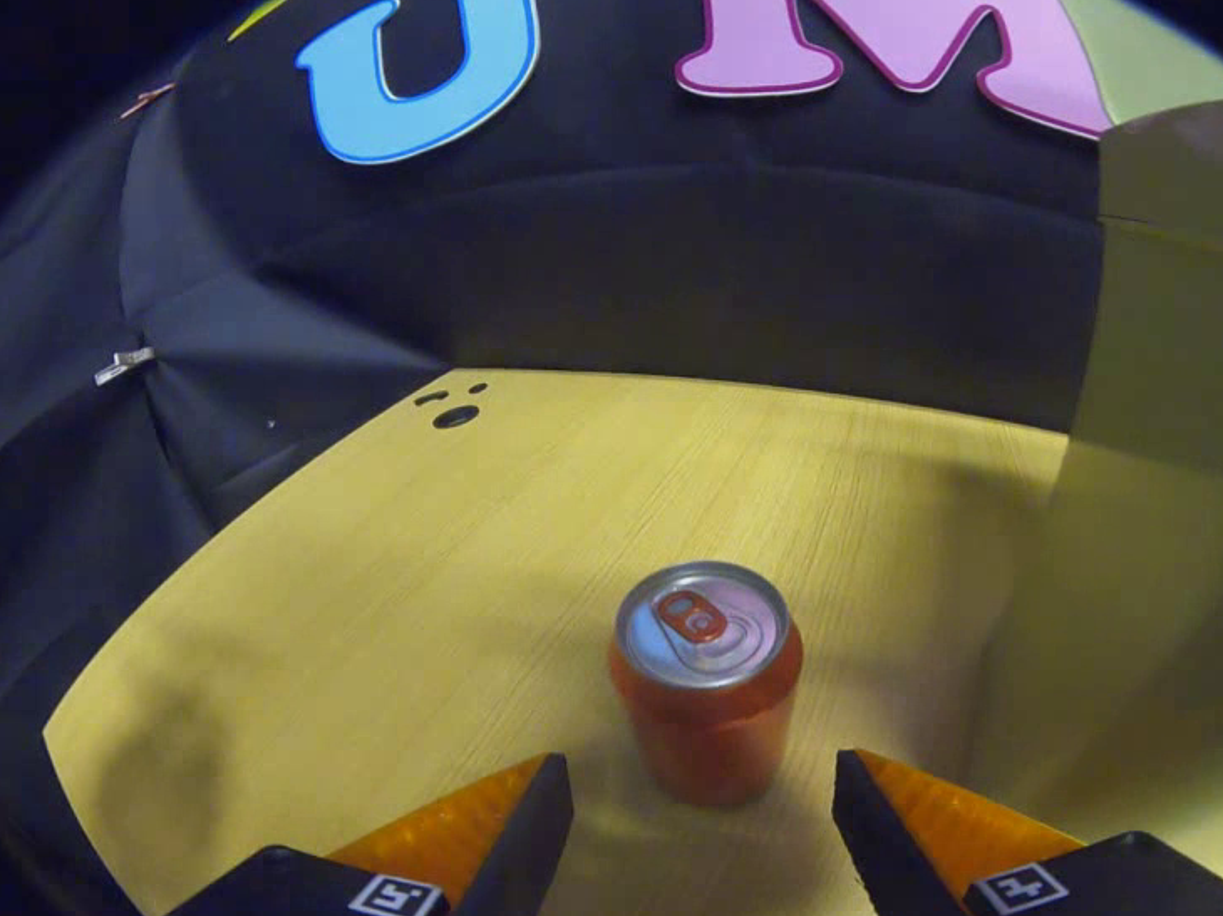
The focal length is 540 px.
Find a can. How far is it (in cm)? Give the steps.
Position in the image: (702, 642)
Edges: (608, 661), (793, 701)
Span in the image = sqrt((793 - 608)^2 + (701 - 661)^2) = 189 px
Real span ≈ 5.7 cm
Distance from the camera = focal length * real span / span in the image = 540 * 5.7 / 189 = 16.3 cm
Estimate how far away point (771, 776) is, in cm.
20.4
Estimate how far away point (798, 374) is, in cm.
48.9
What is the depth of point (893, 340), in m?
0.41
